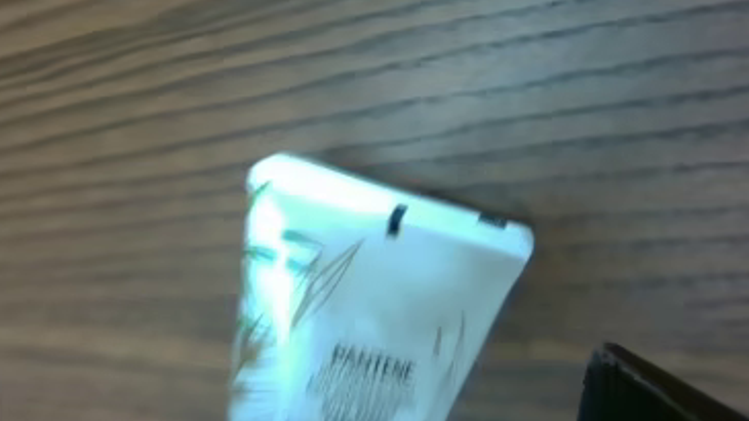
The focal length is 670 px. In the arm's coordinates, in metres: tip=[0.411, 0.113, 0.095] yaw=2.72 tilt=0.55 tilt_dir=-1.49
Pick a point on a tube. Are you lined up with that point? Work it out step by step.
Tube: pixel (382, 270)
Spot straight below the gripper: (359, 298)
Error right in the image ~ 0.005 m
Error up in the image ~ 0.006 m
Image right, in the arm's axes = (cos(yaw), sin(yaw)) = (cos(2.72), sin(2.72)) = (-0.912, 0.409)
Image up, in the arm's axes = (-sin(yaw), cos(yaw)) = (-0.409, -0.912)
Move = error right * image right + error up * image up = 0.005 * (-0.912, 0.409) + 0.006 * (-0.409, -0.912) = (-0.007, -0.003) m
New position = tip + move = (0.411, 0.113) + (-0.007, -0.003) = (0.404, 0.110) m
Length of the move = sqrt((-0.007)**2 + (-0.003)**2) = 0.008 m
Lined up (within 0.02 m)? 0.008 < 0.02, so yes
